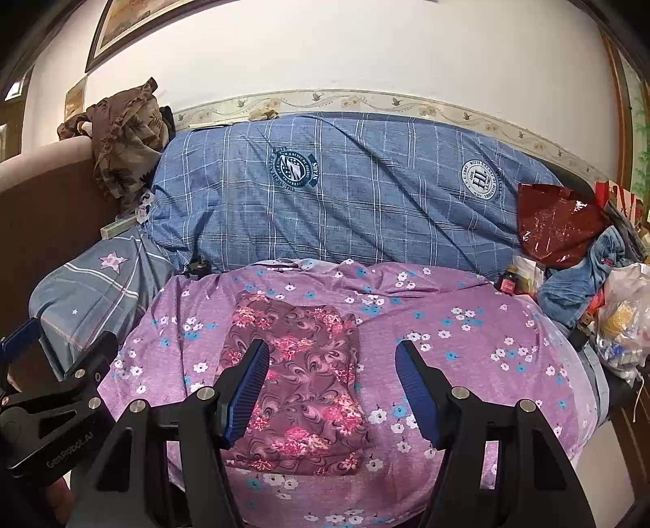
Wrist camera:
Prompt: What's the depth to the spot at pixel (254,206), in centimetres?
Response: The spot at pixel (254,206) is at a depth of 64.4 cm.

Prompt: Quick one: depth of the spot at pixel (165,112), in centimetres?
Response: The depth of the spot at pixel (165,112) is 71.7 cm.

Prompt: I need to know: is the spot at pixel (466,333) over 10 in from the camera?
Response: Yes.

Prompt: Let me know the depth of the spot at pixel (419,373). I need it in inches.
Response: From the lens, the spot at pixel (419,373) is about 3.5 in away.

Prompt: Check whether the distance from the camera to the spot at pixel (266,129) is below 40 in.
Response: Yes.

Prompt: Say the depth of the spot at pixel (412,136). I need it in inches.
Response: The spot at pixel (412,136) is at a depth of 24.3 in.

